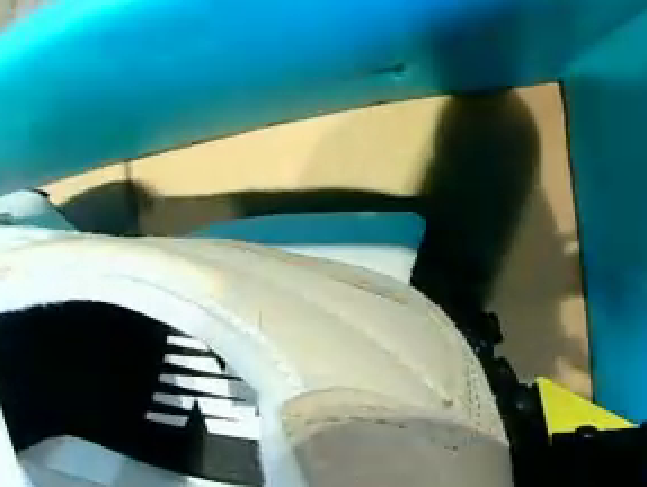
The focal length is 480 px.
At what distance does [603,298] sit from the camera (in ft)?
0.53

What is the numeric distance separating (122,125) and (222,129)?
0.158 ft

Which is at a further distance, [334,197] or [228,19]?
[334,197]

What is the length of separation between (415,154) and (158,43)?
125mm

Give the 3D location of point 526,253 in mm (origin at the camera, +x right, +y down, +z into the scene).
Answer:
(85, 5, 188)

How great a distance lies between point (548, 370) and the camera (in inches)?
7.59

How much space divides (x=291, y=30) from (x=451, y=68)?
6.8cm

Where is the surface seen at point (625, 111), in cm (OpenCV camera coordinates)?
(8.6, -3.9, 11.3)

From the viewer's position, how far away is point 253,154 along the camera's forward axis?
0.21 metres

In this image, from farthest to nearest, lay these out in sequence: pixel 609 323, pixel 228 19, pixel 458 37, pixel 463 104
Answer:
1. pixel 463 104
2. pixel 609 323
3. pixel 458 37
4. pixel 228 19

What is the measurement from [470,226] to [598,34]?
0.10 metres

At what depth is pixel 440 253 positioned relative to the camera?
19.6 cm

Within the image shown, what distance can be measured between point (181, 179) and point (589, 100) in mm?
181

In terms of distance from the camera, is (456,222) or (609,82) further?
(456,222)

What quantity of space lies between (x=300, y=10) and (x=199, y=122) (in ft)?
0.32

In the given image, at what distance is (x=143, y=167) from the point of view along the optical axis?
0.23 m

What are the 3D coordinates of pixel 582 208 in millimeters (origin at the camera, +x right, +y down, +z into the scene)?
(103, -14, 170)

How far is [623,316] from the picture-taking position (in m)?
0.14

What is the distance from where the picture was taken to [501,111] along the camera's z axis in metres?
0.18

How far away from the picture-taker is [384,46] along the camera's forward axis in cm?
11.8

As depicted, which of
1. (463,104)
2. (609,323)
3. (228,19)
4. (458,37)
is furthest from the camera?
(463,104)

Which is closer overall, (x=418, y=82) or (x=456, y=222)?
(x=418, y=82)

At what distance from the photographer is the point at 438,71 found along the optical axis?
0.15 metres
